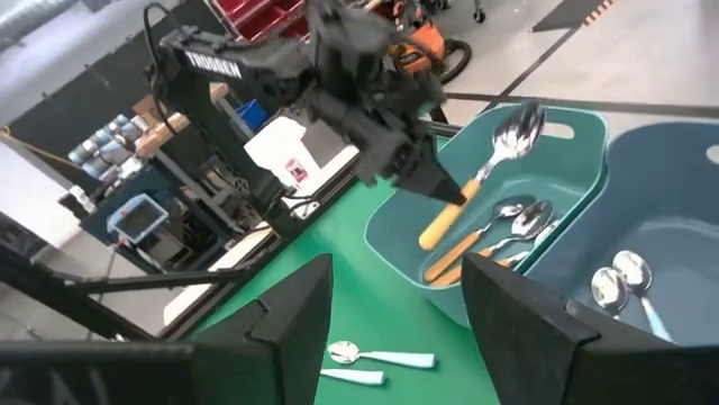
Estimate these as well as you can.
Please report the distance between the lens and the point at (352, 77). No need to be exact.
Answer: The point at (352, 77) sits about 14 in away.
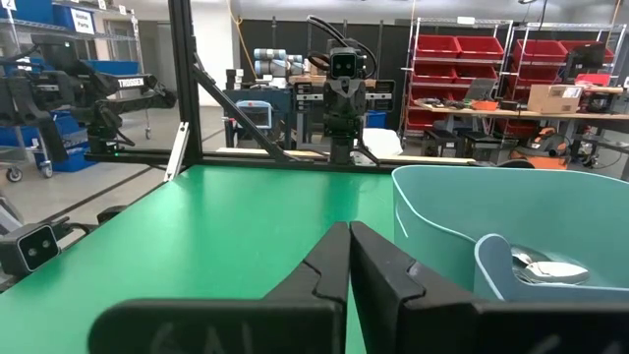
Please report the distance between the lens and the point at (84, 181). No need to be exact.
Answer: The point at (84, 181) sits about 120 in away.
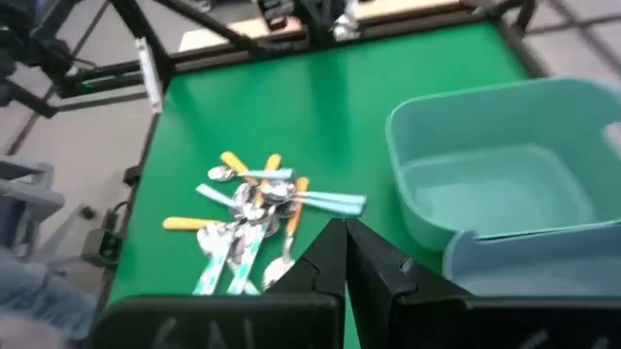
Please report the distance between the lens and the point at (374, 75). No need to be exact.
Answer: The point at (374, 75) sits about 25 in away.
